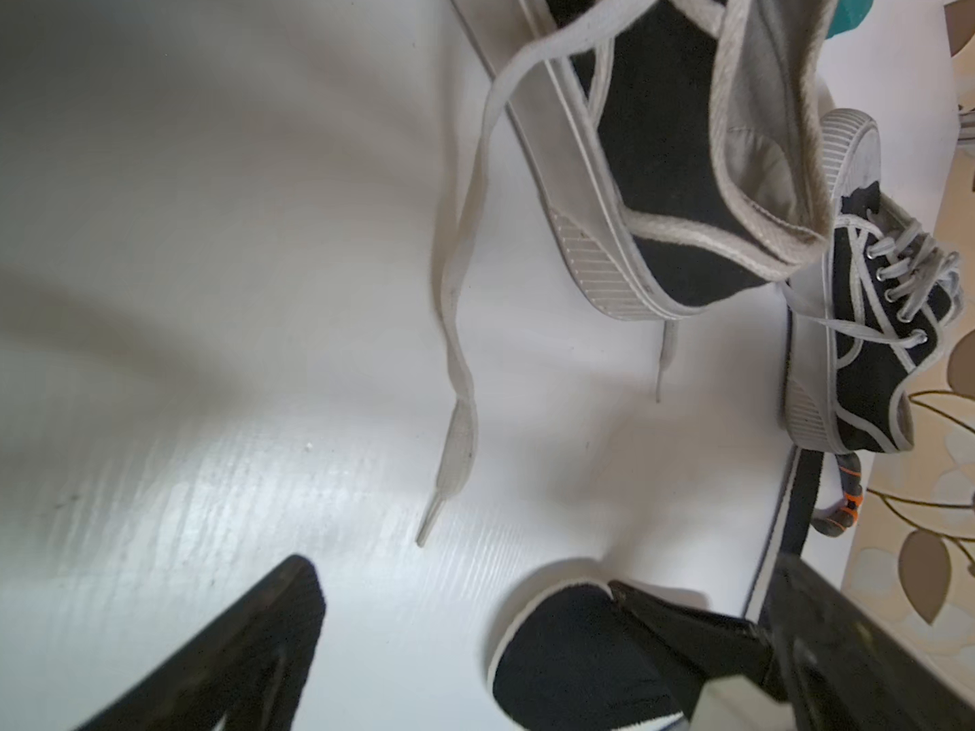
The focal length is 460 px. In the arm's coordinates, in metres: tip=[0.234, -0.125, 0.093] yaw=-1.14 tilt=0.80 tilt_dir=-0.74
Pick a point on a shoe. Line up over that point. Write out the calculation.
Shoe: pixel (875, 301)
Going straight down, the gripper lands at: (381, 450)
Error right in the picture ~ 0.303 m
Error up in the picture ~ 0.024 m
Picture right, in the arm's axes = (cos(yaw), sin(yaw)) = (cos(-1.14), sin(-1.14)) = (0.418, -0.909)
Picture up, in the arm's axes = (-sin(yaw), cos(yaw)) = (0.909, 0.418)
Move = error right * picture right + error up * picture up = 0.303 * (0.418, -0.909) + 0.024 * (0.909, 0.418) = (0.148, -0.265) m
New position = tip + move = (0.234, -0.125) + (0.148, -0.265) = (0.382, -0.390) m
Distance to move = sqrt(0.148**2 + (-0.265)**2) = 0.304 m
Lined up to begin with (within 0.02 m)? 0.304 >= 0.02, so no
